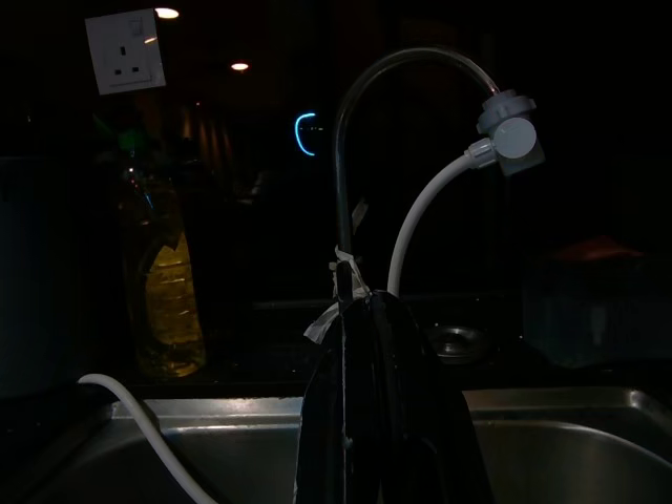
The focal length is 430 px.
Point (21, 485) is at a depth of 33.3 cm.
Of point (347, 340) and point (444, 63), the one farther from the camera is point (444, 63).
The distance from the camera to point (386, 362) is 7.8 cm.
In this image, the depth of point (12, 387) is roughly 41.1 cm.
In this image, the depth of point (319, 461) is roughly 6.3 cm.
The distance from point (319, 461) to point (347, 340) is 2.6 cm.
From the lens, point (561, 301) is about 39.6 cm away.
